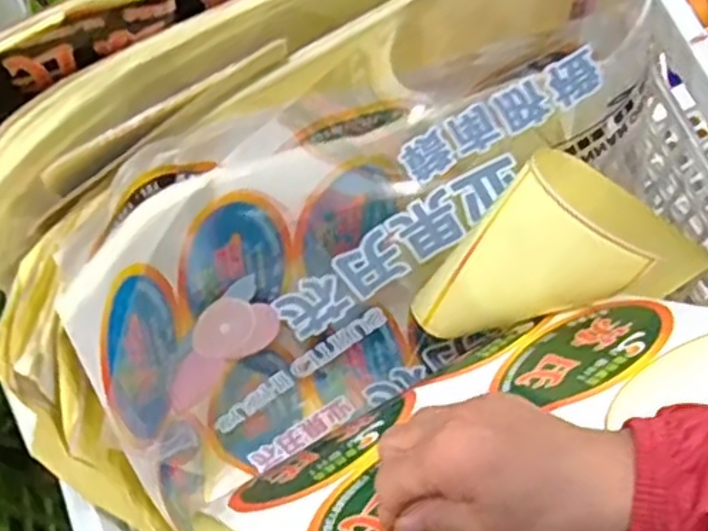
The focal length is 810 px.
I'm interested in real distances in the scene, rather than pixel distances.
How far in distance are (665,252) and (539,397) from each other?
0.182m

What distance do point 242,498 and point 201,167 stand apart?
207 millimetres

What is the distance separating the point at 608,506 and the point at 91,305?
0.952 ft

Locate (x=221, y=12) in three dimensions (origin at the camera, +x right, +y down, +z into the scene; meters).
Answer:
(-0.078, -0.150, 0.516)

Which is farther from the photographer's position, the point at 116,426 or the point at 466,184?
the point at 466,184

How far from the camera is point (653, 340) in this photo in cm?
48.7

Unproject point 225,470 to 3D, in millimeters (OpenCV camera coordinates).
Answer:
(-108, 177, 683)

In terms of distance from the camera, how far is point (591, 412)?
434 millimetres

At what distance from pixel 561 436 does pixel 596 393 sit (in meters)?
0.105

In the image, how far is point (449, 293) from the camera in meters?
0.578

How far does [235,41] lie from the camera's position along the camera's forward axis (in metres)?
0.510

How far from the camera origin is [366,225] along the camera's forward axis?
613 mm

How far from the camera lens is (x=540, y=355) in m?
0.512

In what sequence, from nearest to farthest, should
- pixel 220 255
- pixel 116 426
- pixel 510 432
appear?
pixel 510 432, pixel 116 426, pixel 220 255

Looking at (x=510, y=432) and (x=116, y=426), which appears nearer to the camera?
(x=510, y=432)

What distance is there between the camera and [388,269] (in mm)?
617

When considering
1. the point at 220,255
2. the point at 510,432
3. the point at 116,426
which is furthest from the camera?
the point at 220,255

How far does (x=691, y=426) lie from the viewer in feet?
1.110

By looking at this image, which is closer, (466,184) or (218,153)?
(218,153)

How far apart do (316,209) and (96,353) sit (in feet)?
0.635

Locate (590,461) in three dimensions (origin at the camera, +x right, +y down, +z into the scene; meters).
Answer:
(0.102, 0.085, 0.339)

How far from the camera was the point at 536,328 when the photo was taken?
547 mm

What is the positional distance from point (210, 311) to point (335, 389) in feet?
0.526
